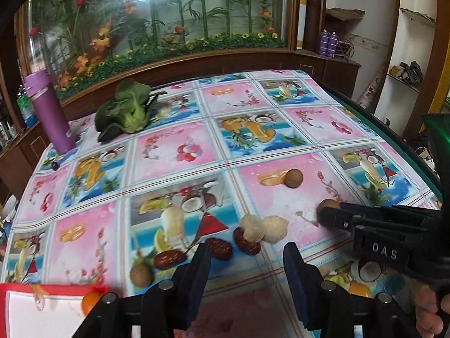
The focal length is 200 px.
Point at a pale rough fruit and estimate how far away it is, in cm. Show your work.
Location: (275, 225)
Endpoints: (275, 215), (275, 243)
Apparent size = 243 - 215 = 28 px
Real size ≈ 2.6 cm
Depth = focal length * real size / apparent size = 200 * 2.6 / 28 = 18.6 cm
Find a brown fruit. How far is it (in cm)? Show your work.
Location: (220, 248)
Endpoints: (215, 258), (221, 239)
Apparent size = sqrt((221 - 215)^2 + (258 - 239)^2) = 20 px
Real size ≈ 1.8 cm
Depth = focal length * real size / apparent size = 200 * 1.8 / 20 = 18.0 cm
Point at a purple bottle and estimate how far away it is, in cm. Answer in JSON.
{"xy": [323, 38], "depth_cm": 98.3}
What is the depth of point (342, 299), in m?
0.065
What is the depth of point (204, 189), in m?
0.231
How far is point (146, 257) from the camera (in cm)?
17.6
